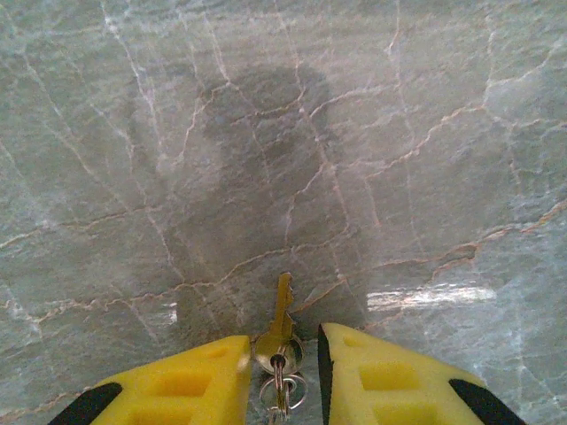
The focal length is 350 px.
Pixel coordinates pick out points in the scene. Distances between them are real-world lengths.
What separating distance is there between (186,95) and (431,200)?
66 millimetres

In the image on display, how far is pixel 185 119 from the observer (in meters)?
0.082

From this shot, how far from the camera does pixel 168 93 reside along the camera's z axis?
80mm

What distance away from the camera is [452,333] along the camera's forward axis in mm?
100

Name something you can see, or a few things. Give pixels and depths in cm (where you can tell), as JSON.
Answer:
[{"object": "wire ring", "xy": [283, 390]}, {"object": "key", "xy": [282, 310], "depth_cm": 9.6}]

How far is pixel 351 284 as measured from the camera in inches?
3.74

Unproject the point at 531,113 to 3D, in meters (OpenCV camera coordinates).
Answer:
(0.062, -0.025, 0.085)

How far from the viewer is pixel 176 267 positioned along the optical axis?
9.1cm

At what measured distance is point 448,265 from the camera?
9.5 centimetres

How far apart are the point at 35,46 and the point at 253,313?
0.082 metres

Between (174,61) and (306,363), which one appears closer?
(174,61)

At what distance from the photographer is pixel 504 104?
84 mm

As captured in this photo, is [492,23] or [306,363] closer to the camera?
[492,23]

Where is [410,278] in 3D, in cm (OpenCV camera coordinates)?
(3.6, 1.8, 9.5)

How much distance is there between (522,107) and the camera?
8.5 centimetres

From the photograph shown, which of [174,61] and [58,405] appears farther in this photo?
[58,405]
